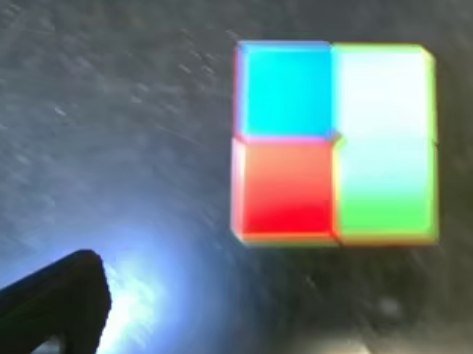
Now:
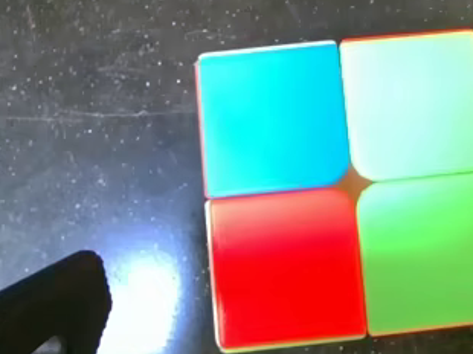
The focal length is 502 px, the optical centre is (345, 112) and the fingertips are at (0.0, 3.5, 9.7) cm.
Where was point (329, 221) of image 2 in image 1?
[317, 160]
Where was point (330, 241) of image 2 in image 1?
[316, 173]
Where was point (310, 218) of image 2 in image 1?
[304, 157]
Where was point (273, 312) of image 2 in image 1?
[275, 214]
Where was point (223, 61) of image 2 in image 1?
[258, 47]
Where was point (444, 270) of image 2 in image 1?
[391, 201]
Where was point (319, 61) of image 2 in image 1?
[320, 55]
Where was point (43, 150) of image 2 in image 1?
[99, 110]
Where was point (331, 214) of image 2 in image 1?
[319, 156]
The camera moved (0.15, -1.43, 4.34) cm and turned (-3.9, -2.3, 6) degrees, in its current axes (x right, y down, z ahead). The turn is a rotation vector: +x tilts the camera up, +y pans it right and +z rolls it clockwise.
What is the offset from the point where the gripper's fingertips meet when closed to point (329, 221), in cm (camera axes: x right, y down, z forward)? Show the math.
Match in image 1: (317, 160)
Lens distortion: small
With the camera's turn undone = (317, 160) rotated by (3.9, 2.3, -6) degrees = (341, 127)
Parallax in y = 127 - 221 = -94 px
Pixels from centre = 127 - 112 = 15 px
Depth = (focal length * move down - pixels from centre * move ahead) / parallax = (502 * (-1.43) - 15 * 4.34) / (-94) = (-717.86 - 65.1) / (-94) = -782.96 / (-94) = 8.3 cm
Right of the camera = (x - centre x) * depth / focal length = (329 - 345) * 8.3 / 502 = -0.3 cm
Down from the camera = (y - centre y) * depth / focal length = (221 - 112) * 8.3 / 502 = 1.8 cm
Offset = (right, down, depth) - fingertips = (-0.3, 1.8, 8.3) - (0.0, 3.5, 9.7) = (-0.3, -1.7, -1.4) cm
Between the fingers? no
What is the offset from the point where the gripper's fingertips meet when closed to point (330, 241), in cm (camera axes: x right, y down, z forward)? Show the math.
Match in image 1: (316, 173)
Lens distortion: small
With the camera's turn undone = (316, 173) rotated by (3.9, 2.3, -6) degrees = (341, 140)
Parallax in y = 140 - 241 = -101 px
Pixels from centre = 140 - 112 = 28 px
Depth = (focal length * move down - pixels from centre * move ahead) / parallax = (502 * (-1.43) - 28 * 4.34) / (-101) = (-717.86 - 121.52) / (-101) = -839.38 / (-101) = 8.3 cm
Right of the camera = (x - centre x) * depth / focal length = (330 - 345) * 8.3 / 502 = -0.2 cm
Down from the camera = (y - centre y) * depth / focal length = (241 - 112) * 8.3 / 502 = 2.1 cm
Offset = (right, down, depth) - fingertips = (-0.2, 2.1, 8.3) - (0.0, 3.5, 9.7) = (-0.2, -1.4, -1.4) cm
Between the fingers? no
